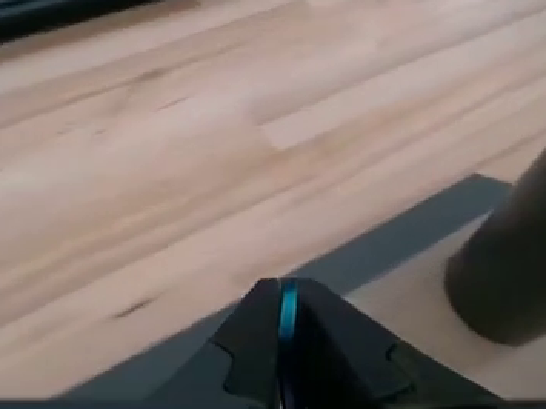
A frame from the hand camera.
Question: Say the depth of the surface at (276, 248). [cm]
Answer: In camera coordinates, the surface at (276, 248) has a depth of 27 centimeters.

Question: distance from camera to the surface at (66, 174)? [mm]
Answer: The surface at (66, 174) sits 270 millimeters from the camera.

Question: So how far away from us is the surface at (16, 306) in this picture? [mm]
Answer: Measured from the camera, the surface at (16, 306) is 227 millimeters away.

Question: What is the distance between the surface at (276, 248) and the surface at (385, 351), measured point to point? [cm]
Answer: The real-world distance between the surface at (276, 248) and the surface at (385, 351) is approximately 20 centimeters.

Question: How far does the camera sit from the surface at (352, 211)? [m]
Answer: Seen from the camera, the surface at (352, 211) lies at a depth of 0.29 meters.

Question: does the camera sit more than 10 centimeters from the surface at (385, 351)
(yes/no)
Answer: no

